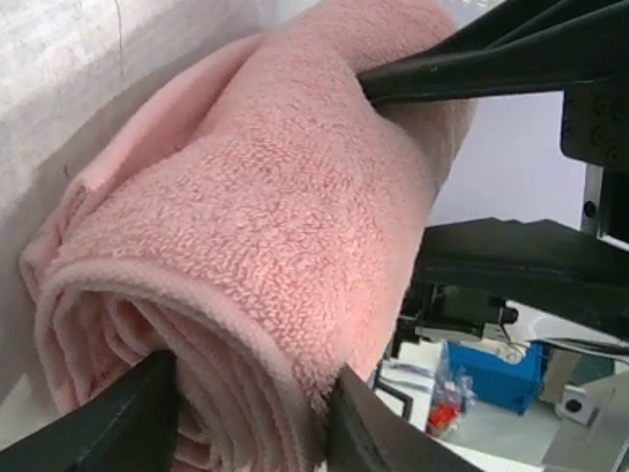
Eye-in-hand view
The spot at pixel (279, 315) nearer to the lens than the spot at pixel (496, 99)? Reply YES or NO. YES
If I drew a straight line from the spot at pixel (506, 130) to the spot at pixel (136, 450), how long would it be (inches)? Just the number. 30.5
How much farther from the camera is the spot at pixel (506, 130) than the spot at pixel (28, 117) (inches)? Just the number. 26.9
